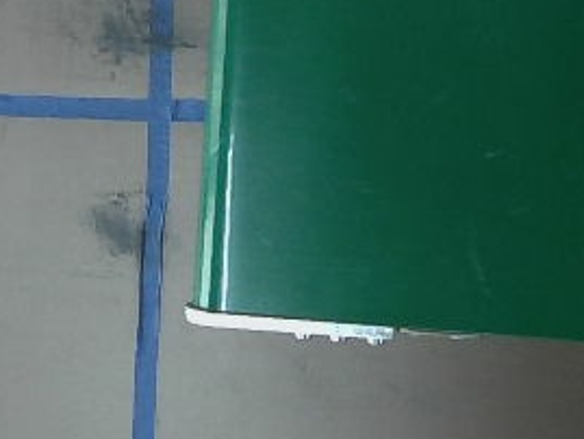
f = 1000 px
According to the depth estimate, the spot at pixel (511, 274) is 38.7 cm from the camera.
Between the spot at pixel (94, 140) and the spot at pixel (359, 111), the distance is 13.9 cm.
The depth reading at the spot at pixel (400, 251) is 38.7 cm.
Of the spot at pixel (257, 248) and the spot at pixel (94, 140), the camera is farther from the spot at pixel (94, 140).
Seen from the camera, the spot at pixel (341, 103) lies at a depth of 38.1 cm.
